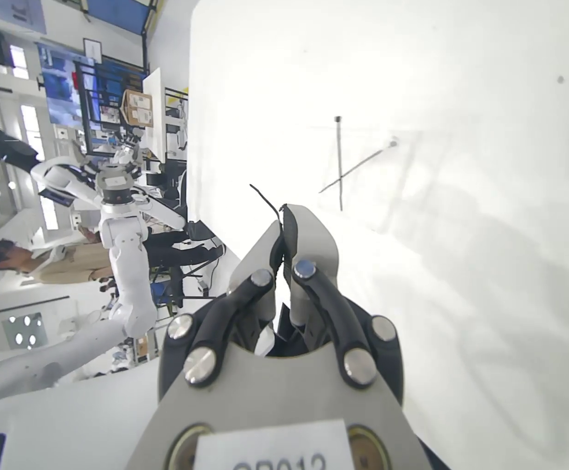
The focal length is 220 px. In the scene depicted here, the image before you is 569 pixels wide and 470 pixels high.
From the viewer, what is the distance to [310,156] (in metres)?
0.27

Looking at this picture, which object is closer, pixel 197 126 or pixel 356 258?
pixel 356 258

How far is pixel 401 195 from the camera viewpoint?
0.619 ft

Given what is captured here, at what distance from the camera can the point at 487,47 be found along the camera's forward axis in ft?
0.43

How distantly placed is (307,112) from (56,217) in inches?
250.22

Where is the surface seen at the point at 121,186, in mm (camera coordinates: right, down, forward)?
(-413, -127, 526)

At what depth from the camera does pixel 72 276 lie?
1590 millimetres

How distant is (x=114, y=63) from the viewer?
3.48 meters

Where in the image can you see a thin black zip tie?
[264,199]

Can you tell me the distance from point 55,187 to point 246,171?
1.67m

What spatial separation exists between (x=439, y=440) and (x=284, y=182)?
12.60 inches

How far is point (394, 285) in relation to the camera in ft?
0.67

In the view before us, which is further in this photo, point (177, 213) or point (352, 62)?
point (177, 213)

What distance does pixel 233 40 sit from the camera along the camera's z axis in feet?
1.28

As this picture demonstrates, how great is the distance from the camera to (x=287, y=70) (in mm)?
283

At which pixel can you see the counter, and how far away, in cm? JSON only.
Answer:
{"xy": [449, 129], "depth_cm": 15.4}

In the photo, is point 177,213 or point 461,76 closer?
point 461,76

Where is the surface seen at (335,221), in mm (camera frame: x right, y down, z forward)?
(64, -18, 251)

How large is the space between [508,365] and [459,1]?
26.3 cm
